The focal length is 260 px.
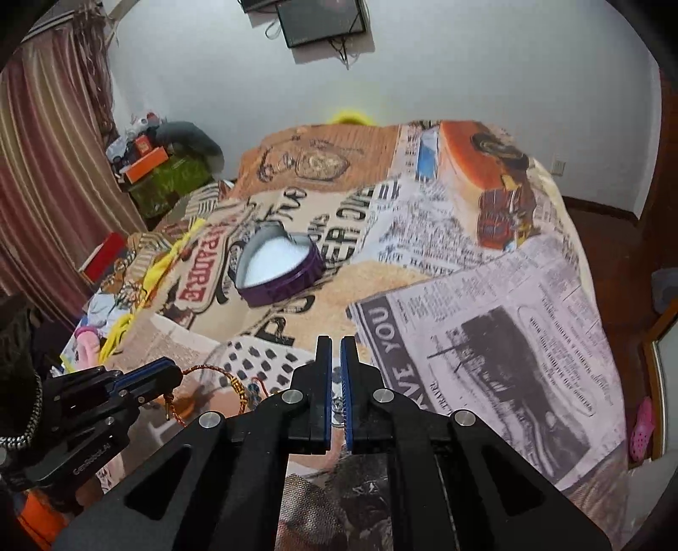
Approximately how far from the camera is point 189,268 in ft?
1.187

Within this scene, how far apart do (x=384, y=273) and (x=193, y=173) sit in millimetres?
1723

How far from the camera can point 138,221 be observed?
1.485m

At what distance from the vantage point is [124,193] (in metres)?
1.336

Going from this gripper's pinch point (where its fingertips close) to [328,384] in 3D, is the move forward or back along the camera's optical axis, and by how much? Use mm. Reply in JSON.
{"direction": "back", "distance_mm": 43}

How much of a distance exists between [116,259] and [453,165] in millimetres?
1275

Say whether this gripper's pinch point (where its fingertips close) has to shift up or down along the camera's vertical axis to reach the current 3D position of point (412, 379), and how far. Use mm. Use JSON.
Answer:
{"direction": "down", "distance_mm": 36}

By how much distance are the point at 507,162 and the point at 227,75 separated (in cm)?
152.7

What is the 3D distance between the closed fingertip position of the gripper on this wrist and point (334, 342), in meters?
0.080

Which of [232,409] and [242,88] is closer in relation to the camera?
[232,409]

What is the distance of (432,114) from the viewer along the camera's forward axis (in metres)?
1.069

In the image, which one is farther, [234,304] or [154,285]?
[154,285]

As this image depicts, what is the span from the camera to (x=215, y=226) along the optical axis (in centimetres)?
44.0

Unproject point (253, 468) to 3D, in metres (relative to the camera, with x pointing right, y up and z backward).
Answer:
(-0.019, -0.046, -0.050)

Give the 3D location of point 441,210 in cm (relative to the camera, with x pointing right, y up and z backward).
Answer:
(16.5, 10.4, -35.5)

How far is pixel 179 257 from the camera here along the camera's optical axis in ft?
1.332

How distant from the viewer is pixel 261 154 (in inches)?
23.72

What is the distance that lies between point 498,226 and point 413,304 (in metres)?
0.188

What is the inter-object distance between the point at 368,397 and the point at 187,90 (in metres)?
1.944

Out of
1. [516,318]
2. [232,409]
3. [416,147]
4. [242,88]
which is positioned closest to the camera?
[232,409]

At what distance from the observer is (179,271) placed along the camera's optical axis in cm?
37.9

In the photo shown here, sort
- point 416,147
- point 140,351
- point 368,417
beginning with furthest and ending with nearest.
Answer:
1. point 416,147
2. point 140,351
3. point 368,417

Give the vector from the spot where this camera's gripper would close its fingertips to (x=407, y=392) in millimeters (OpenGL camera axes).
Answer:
(52, -42, -36)

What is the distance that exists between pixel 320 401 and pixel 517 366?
19.1 centimetres

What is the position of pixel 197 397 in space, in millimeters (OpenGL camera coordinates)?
(-114, -100, -187)

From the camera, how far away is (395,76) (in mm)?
970
